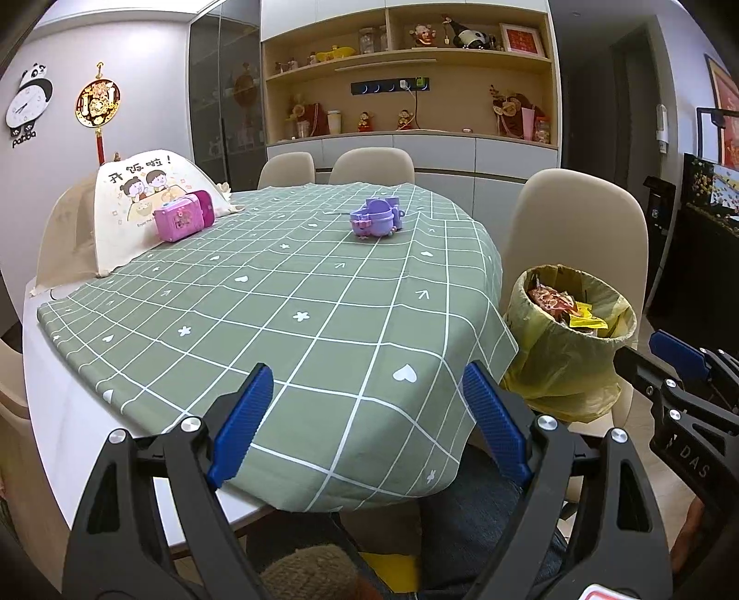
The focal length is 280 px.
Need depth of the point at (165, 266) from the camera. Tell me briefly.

About 35 centimetres from the camera.

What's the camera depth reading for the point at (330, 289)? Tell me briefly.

About 27 centimetres from the camera.

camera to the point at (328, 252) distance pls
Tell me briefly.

About 35 centimetres from the camera.

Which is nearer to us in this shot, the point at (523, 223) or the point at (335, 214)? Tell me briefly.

That's the point at (335, 214).

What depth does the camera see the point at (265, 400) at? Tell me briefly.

10 centimetres or so.

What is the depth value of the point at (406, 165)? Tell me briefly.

Close to 106 centimetres.

